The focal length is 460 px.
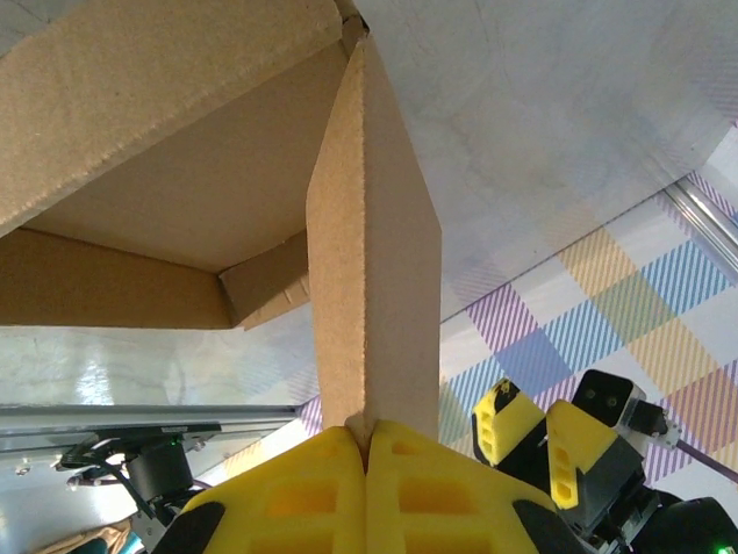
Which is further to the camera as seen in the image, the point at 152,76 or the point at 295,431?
the point at 295,431

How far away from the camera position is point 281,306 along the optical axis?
29.5 cm

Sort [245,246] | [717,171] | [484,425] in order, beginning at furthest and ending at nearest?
1. [717,171]
2. [484,425]
3. [245,246]

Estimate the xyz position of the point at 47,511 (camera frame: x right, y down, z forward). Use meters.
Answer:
(-0.423, 0.308, 0.587)

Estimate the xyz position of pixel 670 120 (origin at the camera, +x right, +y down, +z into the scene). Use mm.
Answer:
(301, -157, 455)

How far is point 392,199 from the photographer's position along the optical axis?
0.105 metres

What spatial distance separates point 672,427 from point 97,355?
424 millimetres

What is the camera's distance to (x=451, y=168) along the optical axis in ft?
1.088

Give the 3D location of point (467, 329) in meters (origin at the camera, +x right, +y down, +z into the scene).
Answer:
(0.168, 0.089, 0.779)

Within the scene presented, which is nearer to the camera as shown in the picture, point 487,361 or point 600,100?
point 600,100

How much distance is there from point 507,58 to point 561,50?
44 mm

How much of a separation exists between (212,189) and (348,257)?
122mm

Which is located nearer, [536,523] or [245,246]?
[536,523]

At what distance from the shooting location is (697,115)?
18.92 inches

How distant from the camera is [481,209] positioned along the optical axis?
16.54 inches

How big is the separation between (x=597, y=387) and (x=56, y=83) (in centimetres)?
38.4

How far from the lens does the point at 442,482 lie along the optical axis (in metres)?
0.070

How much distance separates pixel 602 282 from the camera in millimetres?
737

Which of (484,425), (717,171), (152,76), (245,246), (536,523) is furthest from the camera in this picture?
(717,171)

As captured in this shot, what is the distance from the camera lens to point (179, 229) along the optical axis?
221mm

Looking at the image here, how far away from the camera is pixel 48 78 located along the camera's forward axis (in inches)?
3.84

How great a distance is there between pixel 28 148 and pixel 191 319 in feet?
0.585

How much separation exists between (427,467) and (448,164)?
27.8cm
